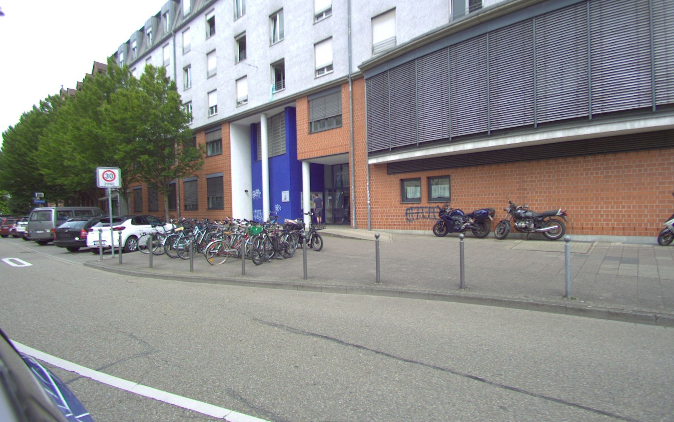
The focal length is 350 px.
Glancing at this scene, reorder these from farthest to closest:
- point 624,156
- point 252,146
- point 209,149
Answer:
point 209,149 > point 252,146 > point 624,156

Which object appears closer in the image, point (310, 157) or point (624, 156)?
point (624, 156)

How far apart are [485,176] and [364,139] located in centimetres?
568

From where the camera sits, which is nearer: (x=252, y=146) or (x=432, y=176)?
(x=432, y=176)

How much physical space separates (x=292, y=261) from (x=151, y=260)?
454cm

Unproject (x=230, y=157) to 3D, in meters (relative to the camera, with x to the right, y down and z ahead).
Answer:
(-6.88, -3.48, 23.86)

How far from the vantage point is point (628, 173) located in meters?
10.1

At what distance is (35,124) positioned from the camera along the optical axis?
3608cm

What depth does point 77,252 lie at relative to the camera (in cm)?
1465

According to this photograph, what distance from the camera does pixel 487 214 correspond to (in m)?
11.8

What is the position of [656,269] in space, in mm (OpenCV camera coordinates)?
(6174, 1095, 6649)

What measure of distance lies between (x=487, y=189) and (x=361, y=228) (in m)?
5.88

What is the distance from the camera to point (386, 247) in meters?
11.2

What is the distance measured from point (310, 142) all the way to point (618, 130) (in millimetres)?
12710

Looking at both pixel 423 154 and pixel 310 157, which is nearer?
pixel 423 154

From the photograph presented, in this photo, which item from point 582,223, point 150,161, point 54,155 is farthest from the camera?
point 54,155

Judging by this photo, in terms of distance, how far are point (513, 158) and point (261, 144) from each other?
1445 centimetres

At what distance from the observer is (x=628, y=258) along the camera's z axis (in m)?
7.70

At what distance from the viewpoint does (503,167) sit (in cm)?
1225

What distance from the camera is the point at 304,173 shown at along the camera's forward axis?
62.9ft

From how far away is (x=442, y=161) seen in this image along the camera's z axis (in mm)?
13740

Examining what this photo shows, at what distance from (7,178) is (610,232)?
170ft

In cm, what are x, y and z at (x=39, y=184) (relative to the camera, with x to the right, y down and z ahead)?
(-3045, -253, 3653)
